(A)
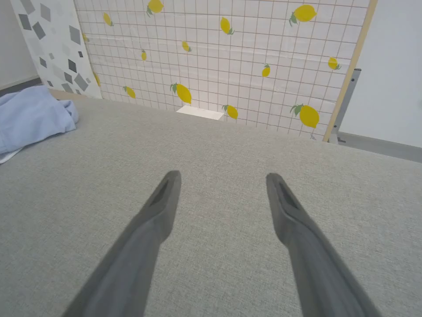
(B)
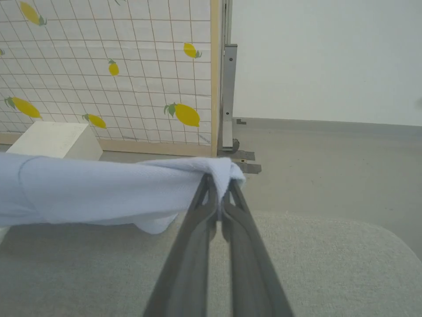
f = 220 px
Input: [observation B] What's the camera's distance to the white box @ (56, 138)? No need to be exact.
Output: 74cm or so.
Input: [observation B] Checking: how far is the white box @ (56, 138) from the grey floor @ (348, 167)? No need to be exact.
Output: Around 109cm, point to point.
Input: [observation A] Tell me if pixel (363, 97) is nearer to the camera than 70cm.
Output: No.
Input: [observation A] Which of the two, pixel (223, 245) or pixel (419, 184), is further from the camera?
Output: Farther: pixel (419, 184)
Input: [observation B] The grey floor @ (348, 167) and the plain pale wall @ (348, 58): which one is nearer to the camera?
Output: The plain pale wall, it seems.
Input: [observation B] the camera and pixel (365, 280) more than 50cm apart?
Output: No.
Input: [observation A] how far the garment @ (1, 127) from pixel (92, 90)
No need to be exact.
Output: I'd say 105cm.
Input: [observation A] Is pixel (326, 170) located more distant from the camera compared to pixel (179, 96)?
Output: No.
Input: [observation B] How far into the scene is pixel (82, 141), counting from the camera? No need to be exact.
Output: Roughly 76cm.
